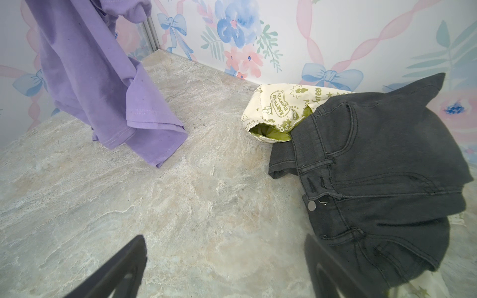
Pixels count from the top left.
Compute the up-down displacement of the lavender cloth at (101, 87) from the gripper's pointing axis in the gripper's frame. (Unit: millimeters) Number only. Count up as positive.
48

Determine how far the end effector tips are from the black denim garment at (373, 154). (Unit: millimeters) Number only.
290

Left or right of the gripper: the lavender cloth at (101, 87)?
left

What's the remaining forward stroke to the lavender cloth at (101, 87)? (Unit: millimeters) Number only.
227

